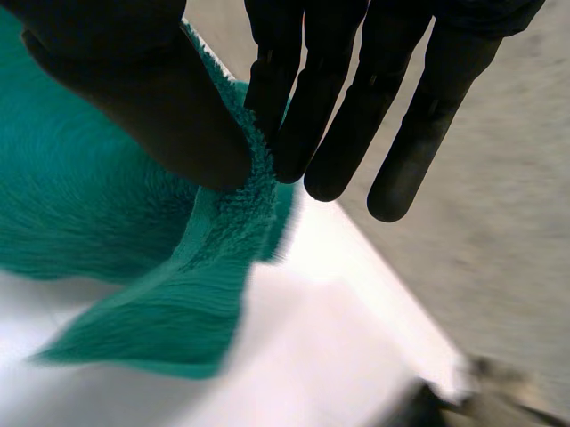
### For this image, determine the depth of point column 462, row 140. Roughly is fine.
23 inches

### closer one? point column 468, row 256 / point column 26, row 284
point column 26, row 284

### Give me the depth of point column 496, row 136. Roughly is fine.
22 inches

